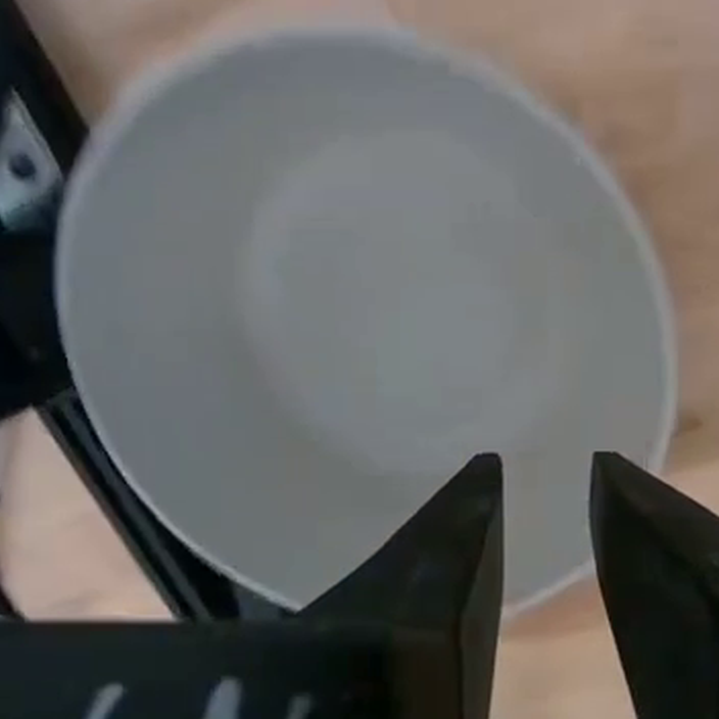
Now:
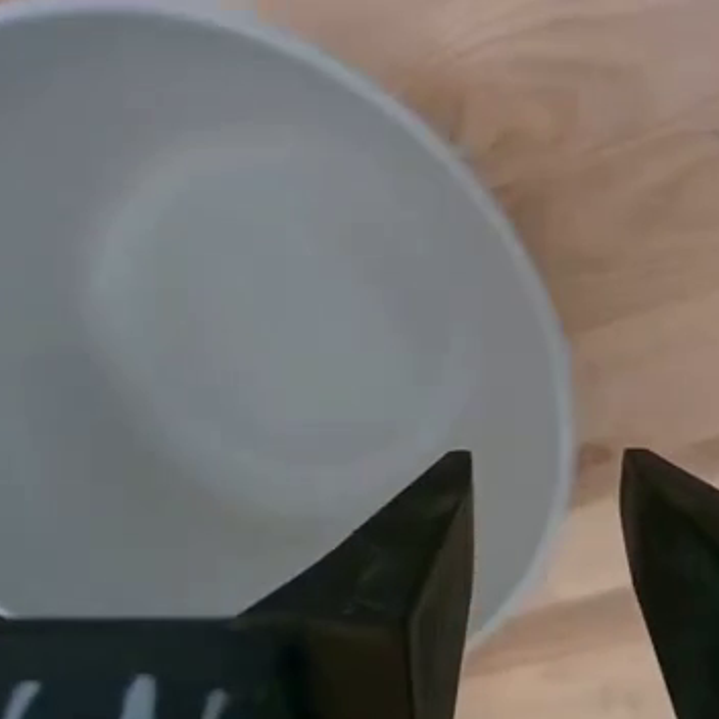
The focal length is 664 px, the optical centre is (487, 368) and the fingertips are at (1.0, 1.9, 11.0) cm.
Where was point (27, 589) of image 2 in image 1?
[195, 515]
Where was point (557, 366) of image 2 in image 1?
[664, 338]
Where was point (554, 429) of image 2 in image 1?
[656, 397]
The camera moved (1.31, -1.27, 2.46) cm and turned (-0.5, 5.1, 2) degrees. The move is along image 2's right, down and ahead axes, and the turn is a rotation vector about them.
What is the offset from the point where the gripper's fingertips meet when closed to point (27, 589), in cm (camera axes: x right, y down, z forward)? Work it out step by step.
In image 1: (195, 515)
Lens distortion: small
Corrected for the turn = (195, 515) rotated by (0.5, -5.1, -2) degrees = (128, 527)
Shift in x = 128 - 27 = 101 px
Pixels from centre = 128 - 487 = -359 px
Depth = (focal length * move right - pixels from centre * move ahead) / shift = (664 * 1.31 - (-359) * 2.46) / 101 = (869.84 - (-883.14)) / 101 = 1752.98 / 101 = 17.4 cm
Right of the camera: about -12.3 cm
Down from the camera: about 5.8 cm
Offset = (right, down, depth) - fingertips = (-12.3, 5.8, 17.4) - (1.0, 1.9, 11.0) = (-13.3, 3.9, 6.4) cm
Between the fingers? no
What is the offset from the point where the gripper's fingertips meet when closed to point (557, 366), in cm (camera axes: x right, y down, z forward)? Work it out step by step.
In image 1: (664, 338)
Lens distortion: small
Corrected for the turn = (664, 338) rotated by (0.5, -5.1, -2) degrees = (601, 328)
Shift in x = 601 - 557 = 44 px
Pixels from centre = 601 - 487 = 114 px
Depth = (focal length * move right - pixels from centre * move ahead) / shift = (664 * 1.31 - 114 * 2.46) / 44 = (869.84 - 280.44) / 44 = 589.4 / 44 = 13.4 cm
Right of the camera = (x - centre x) * depth / focal length = (557 - 487) * 13.4 / 664 = 1.4 cm
Down from the camera = (y - centre y) * depth / focal length = (366 - 368) * 13.4 / 664 = 0.0 cm
Offset = (right, down, depth) - fingertips = (1.4, 0.0, 13.4) - (1.0, 1.9, 11.0) = (0.4, -1.9, 2.4) cm
Between the fingers? no
